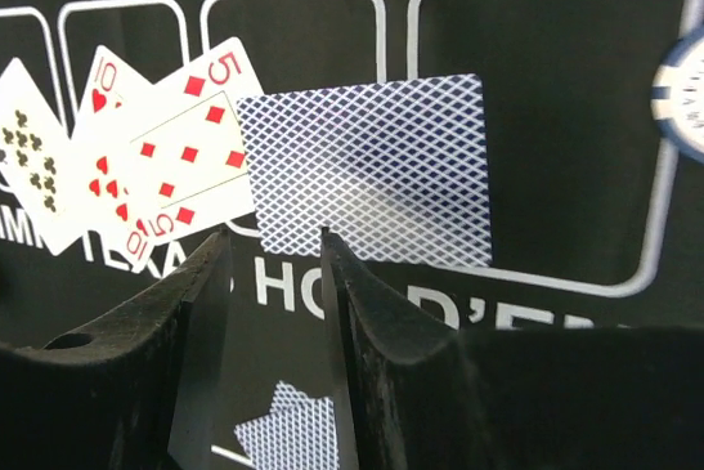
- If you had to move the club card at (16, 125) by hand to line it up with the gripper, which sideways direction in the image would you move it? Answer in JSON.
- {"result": "right"}
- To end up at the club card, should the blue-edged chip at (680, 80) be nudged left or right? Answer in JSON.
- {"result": "left"}
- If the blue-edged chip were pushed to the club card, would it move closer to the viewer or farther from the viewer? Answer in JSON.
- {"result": "farther"}
